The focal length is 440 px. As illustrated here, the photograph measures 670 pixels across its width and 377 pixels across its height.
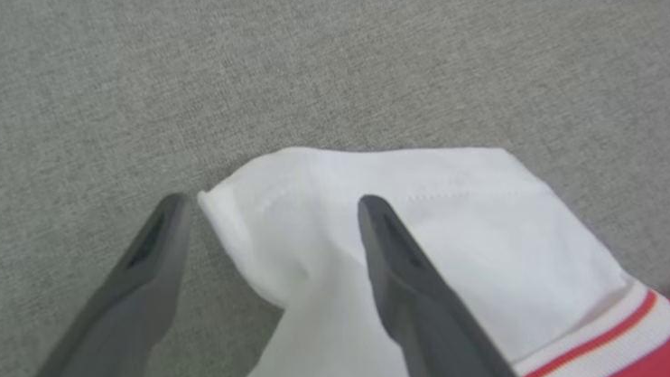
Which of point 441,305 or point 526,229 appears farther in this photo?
point 526,229

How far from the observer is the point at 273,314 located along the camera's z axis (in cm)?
14.2

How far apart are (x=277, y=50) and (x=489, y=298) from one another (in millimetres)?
109

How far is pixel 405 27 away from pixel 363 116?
0.128ft

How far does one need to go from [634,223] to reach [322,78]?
0.407 feet

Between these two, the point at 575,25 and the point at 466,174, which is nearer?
the point at 466,174

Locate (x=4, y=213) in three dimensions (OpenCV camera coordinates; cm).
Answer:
(-10.8, 0.8, 13.3)

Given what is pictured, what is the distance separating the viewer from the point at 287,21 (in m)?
0.160

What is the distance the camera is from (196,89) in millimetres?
150

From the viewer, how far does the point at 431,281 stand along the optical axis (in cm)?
8.1

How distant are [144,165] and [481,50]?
0.424 feet

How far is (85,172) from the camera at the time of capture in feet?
0.458

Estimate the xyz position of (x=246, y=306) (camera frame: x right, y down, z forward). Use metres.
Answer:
(-0.028, 0.038, 0.141)

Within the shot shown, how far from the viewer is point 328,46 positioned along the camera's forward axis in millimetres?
160

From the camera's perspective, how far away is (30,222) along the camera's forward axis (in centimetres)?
13.4

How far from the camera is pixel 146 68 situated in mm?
149

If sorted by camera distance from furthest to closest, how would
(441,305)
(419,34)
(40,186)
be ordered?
(419,34), (40,186), (441,305)

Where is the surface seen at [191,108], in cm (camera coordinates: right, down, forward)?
(-4.9, -2.8, 14.9)

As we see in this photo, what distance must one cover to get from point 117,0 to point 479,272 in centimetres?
15.6

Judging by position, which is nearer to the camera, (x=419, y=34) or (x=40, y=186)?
(x=40, y=186)

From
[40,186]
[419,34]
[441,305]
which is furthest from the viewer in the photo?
[419,34]

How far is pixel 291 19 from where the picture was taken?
0.160m
